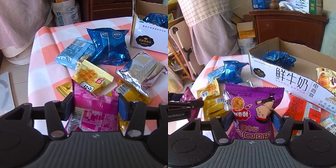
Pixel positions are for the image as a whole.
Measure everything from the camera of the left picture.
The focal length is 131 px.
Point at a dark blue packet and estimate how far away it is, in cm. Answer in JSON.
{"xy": [108, 46], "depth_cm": 23.6}
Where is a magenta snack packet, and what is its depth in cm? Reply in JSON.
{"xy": [95, 113], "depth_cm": 12.3}
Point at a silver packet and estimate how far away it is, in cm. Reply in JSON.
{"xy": [143, 73], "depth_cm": 20.9}
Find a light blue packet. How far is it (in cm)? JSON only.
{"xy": [75, 52], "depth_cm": 26.4}
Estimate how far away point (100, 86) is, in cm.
21.2
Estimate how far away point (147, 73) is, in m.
0.209
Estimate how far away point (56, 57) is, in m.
0.261
